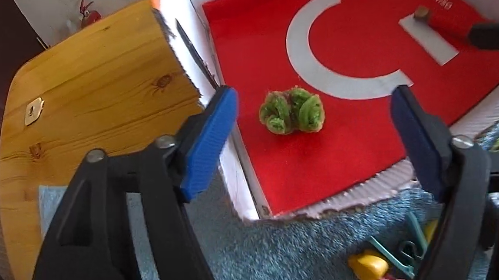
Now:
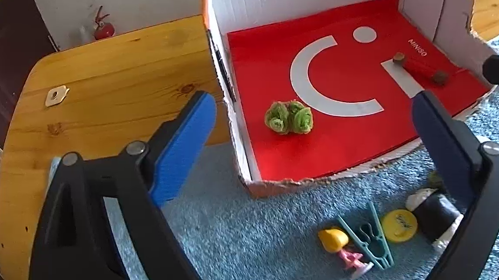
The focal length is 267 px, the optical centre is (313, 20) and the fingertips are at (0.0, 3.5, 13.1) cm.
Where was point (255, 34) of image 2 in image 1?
[237, 1]
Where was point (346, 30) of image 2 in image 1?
out of view
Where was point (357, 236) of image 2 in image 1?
[397, 260]
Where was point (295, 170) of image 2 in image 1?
[308, 185]
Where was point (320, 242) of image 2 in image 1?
[353, 272]
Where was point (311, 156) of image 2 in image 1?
[327, 161]
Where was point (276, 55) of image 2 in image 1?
[267, 24]
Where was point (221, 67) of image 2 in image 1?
[193, 53]
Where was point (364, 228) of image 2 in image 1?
[405, 249]
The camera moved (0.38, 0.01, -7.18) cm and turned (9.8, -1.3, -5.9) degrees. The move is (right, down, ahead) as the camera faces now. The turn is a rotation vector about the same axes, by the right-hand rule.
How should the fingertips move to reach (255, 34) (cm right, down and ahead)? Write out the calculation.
Same point in image 1: (237, 1)
Lens distortion: small
With the camera's turn undone = (237, 1) rotated by (-9.8, 1.3, 5.9) degrees = (243, 39)
Disparity in x = 243 - 255 = -12 px
Pixels from centre = 243 - 313 = -70 px
Depth = (focal length * move right - pixels from centre * move ahead) / disparity = (267 * 0.38 - (-70) * (-7.18)) / (-12) = (101.46 - 502.6) / (-12) = -401.14 / (-12) = 33.4 cm
Right of the camera = (x - centre x) * depth / focal length = (255 - 313) * 33.4 / 267 = -7.3 cm
Down from the camera = (y - centre y) * depth / focal length = (34 - 20) * 33.4 / 267 = 1.8 cm
Offset = (right, down, depth) - fingertips = (-7.3, 1.8, 33.4) - (0.0, 3.5, 13.1) = (-7.3, -1.7, 20.3) cm
Between the fingers? no
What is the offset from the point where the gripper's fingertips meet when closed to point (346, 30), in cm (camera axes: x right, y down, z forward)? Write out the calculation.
Same point in image 1: out of view, so can't triangulate
Depth by eye ≈ 36.5 cm
Right of the camera = (x - centre x) * depth / focal length = (346 - 313) * 36.5 / 267 = 4.5 cm
Down from the camera = (y - centre y) * depth / focal length = (30 - 20) * 36.5 / 267 = 1.4 cm
Offset = (right, down, depth) - fingertips = (4.5, 1.4, 36.5) - (0.0, 3.5, 13.1) = (4.5, -2.1, 23.4) cm
Between the fingers? no
